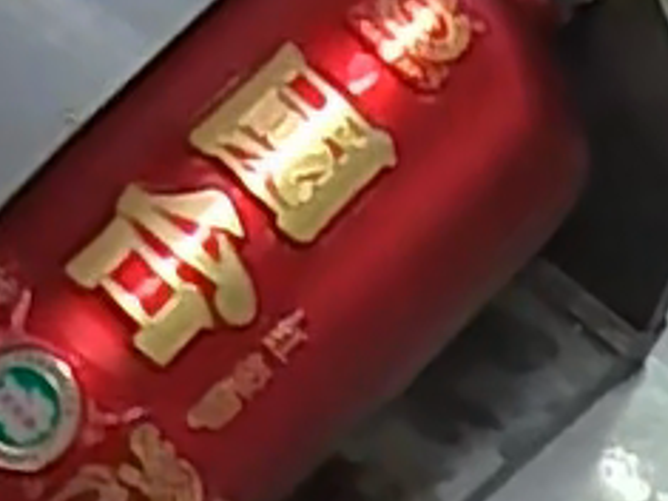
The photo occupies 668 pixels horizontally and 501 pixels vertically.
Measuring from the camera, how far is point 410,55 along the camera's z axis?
318 millimetres

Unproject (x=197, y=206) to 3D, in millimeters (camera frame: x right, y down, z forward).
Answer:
(-25, -8, 311)

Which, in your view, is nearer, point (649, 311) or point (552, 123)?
point (552, 123)

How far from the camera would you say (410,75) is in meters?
0.320

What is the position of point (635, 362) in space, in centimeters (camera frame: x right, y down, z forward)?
(7.6, 2.8, 43.7)

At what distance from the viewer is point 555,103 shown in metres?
0.351

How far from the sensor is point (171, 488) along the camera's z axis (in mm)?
313

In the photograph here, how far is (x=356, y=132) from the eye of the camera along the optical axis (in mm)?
315

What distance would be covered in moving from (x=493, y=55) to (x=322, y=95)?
3.4 cm

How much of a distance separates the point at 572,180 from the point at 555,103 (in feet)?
0.066

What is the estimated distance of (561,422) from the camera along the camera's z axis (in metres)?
0.426

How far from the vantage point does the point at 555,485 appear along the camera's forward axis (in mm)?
419

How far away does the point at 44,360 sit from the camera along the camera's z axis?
0.308 meters

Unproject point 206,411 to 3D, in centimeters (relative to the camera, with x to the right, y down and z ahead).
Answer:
(-2.3, 2.9, 31.0)

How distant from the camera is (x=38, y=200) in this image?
325 millimetres

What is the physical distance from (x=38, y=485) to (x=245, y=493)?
0.042 metres

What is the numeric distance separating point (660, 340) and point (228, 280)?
0.535 ft

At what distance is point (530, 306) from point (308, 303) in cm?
12.9

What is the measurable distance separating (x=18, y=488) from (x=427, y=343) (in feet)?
0.290
